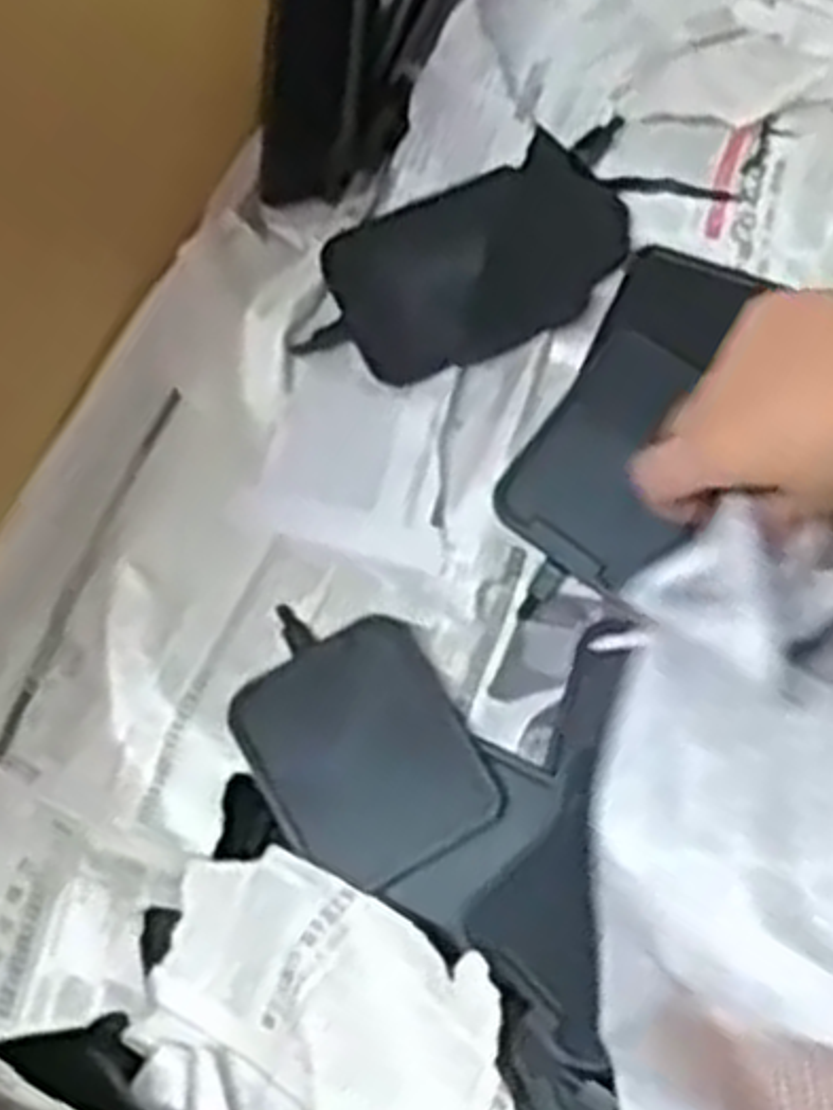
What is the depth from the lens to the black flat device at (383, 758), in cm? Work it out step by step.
Edges: (286, 622), (423, 867)
Real size across the view ≈ 11.1 cm
Size in pixels = sqrt((423 - 286)^2 + (867 - 622)^2) = 281 px
Focal length ≈ 1600 px
Depth = focal length * real size / size in pixels = 1600 * 11.1 / 281 = 63.2 cm
